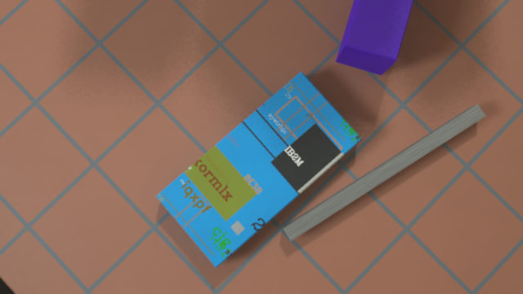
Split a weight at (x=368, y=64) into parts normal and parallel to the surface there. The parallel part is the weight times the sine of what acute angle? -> Approx. 90 degrees.
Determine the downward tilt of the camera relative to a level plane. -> Approx. 84 degrees.
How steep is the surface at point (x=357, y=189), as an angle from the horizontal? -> Approx. 0 degrees.
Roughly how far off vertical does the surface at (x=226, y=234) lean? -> Approx. 90 degrees.
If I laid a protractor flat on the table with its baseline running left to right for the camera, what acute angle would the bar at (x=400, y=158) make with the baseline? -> Approx. 32 degrees.
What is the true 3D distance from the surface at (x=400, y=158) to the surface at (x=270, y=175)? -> Approx. 8.3 cm.
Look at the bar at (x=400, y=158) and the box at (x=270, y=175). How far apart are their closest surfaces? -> Approx. 0.9 cm.
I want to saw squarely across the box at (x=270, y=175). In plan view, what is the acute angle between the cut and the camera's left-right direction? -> Approx. 48 degrees.
